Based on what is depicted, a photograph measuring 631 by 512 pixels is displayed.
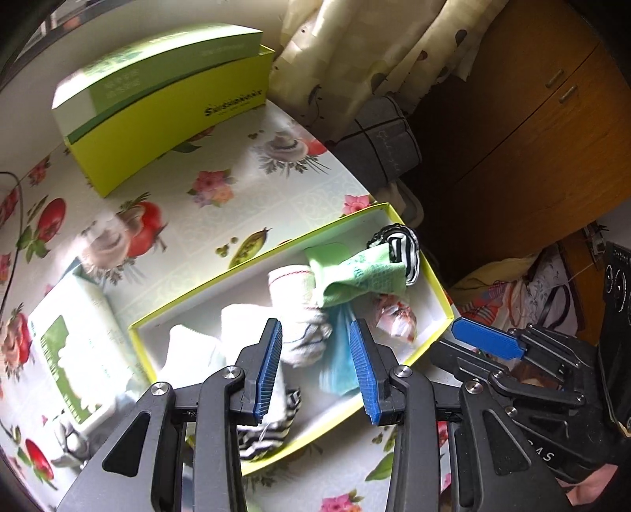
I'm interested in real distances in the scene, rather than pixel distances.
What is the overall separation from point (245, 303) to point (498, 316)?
2.891ft

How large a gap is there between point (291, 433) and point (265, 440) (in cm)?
3.6

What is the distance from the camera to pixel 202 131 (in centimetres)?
26.8

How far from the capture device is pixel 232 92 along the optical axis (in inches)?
9.65

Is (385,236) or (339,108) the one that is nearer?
(385,236)

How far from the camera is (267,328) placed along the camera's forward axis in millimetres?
111

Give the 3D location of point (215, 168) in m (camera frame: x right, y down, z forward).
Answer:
(-0.117, -0.113, 0.255)

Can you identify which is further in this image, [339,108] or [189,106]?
[339,108]

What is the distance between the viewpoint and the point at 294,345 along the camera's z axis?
0.555 ft

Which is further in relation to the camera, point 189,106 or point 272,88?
point 272,88

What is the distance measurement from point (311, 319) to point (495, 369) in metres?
0.131

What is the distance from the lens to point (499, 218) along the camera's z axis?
0.700 metres

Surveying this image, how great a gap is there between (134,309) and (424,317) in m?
0.312

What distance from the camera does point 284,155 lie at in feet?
0.933

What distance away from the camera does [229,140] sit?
273mm

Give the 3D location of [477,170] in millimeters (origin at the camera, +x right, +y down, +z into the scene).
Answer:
(577, -332, 666)

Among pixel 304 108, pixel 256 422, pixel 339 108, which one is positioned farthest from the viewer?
pixel 339 108

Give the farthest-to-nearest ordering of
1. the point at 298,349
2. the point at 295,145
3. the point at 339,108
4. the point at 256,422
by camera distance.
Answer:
the point at 339,108 → the point at 295,145 → the point at 298,349 → the point at 256,422

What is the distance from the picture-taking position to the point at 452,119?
61.0 cm

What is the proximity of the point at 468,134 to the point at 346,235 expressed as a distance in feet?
2.373

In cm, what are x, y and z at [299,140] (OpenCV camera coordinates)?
(-1.9, -16.9, 29.9)

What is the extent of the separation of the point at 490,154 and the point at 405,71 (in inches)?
15.47

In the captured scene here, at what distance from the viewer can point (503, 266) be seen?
737 millimetres
